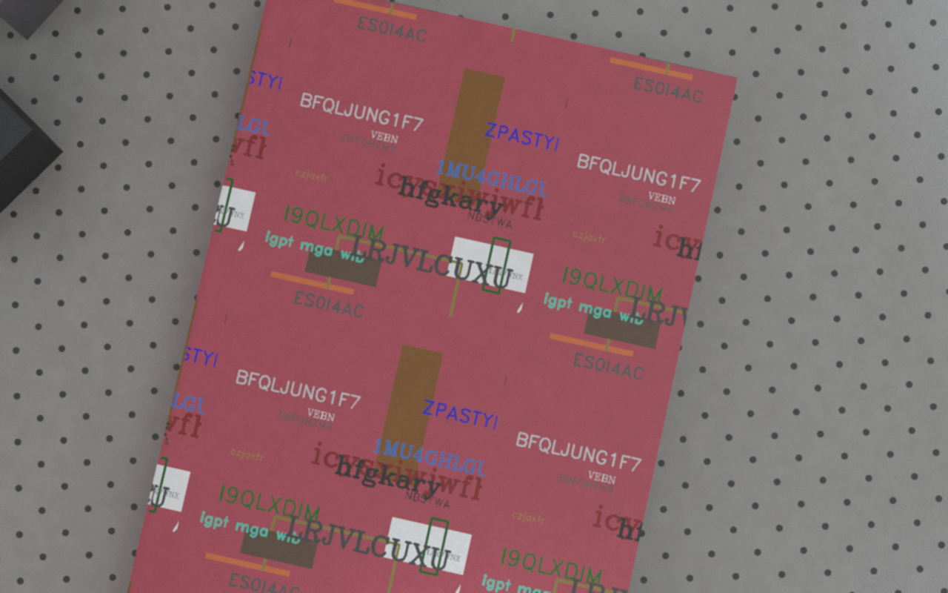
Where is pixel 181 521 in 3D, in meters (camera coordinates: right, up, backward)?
(-0.099, -0.076, -0.594)

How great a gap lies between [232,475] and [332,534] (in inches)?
1.54

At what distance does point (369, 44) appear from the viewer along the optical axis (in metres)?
0.607

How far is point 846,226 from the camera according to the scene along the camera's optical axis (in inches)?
24.57

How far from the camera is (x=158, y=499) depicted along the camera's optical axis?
23.40 inches

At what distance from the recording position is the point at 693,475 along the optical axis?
2.025ft

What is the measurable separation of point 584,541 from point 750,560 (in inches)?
2.50

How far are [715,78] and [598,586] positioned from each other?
17.8cm

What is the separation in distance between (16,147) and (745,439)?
0.268 m

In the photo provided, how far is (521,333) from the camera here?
1.965 feet

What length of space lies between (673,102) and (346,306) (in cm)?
13.2

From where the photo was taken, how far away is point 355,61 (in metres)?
0.606

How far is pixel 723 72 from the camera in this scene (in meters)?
0.628

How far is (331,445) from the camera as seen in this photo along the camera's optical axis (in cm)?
59.6

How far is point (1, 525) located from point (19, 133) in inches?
5.45

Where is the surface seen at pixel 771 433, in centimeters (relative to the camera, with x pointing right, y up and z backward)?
(10.4, -4.8, -61.8)

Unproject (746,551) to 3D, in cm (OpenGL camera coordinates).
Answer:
(9.5, -8.9, -61.5)

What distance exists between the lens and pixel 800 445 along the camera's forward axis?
2.028 ft
